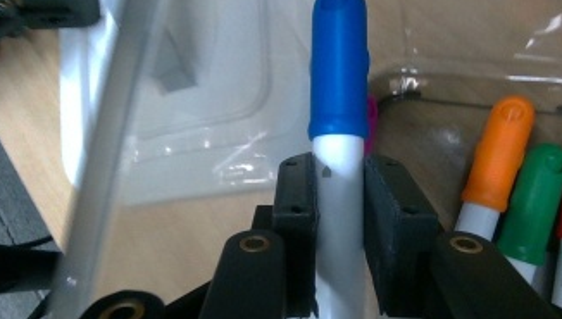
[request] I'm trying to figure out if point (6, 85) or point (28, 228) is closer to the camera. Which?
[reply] point (6, 85)
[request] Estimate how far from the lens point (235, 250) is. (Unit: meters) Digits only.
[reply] 0.070
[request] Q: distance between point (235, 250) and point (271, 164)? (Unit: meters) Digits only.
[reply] 0.121
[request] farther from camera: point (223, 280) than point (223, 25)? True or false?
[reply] false
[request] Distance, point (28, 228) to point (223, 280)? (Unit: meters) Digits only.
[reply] 1.266
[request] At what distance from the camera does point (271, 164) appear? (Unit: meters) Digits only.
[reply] 0.191
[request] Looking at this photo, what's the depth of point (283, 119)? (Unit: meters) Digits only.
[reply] 0.191
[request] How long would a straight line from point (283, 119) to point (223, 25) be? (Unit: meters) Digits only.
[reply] 0.064
